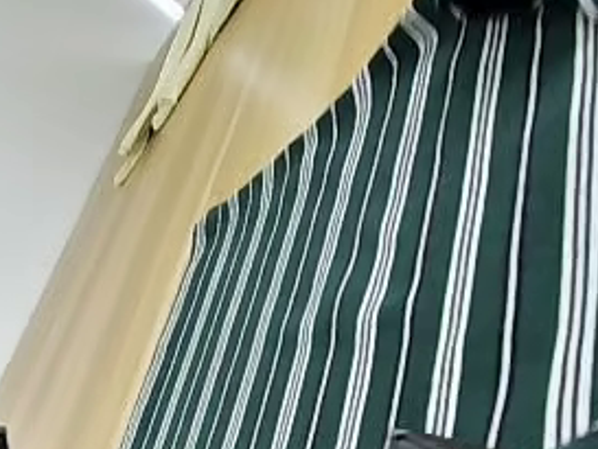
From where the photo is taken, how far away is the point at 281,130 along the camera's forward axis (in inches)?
16.60

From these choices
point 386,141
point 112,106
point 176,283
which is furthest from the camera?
point 112,106

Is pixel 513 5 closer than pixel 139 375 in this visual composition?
Yes

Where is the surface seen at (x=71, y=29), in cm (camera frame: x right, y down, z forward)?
(-31.6, -26.6, 95.7)

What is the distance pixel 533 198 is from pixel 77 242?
0.643 meters

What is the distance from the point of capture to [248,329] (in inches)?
12.32

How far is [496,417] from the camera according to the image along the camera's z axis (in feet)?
0.554

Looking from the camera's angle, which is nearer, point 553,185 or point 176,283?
point 553,185

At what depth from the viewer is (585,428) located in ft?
0.488

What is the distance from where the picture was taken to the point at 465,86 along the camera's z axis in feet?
0.912

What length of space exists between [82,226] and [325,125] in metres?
0.506

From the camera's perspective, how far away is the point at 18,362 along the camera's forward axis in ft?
2.197

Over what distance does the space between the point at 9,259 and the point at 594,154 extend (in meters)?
0.699

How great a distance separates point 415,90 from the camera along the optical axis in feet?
1.016

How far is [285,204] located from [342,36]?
0.122 m

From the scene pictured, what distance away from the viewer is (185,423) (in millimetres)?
308

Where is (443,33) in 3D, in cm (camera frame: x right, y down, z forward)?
(5.7, -7.5, 31.3)

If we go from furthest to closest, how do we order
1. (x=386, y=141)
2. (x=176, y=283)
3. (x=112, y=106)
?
(x=112, y=106) > (x=176, y=283) > (x=386, y=141)

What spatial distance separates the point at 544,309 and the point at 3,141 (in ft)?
2.546

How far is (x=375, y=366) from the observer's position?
21.8 cm

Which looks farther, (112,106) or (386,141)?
(112,106)

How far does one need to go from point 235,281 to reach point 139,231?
0.775 ft

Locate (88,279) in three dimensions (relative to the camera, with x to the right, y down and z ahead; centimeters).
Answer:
(-19.8, 4.8, 61.2)
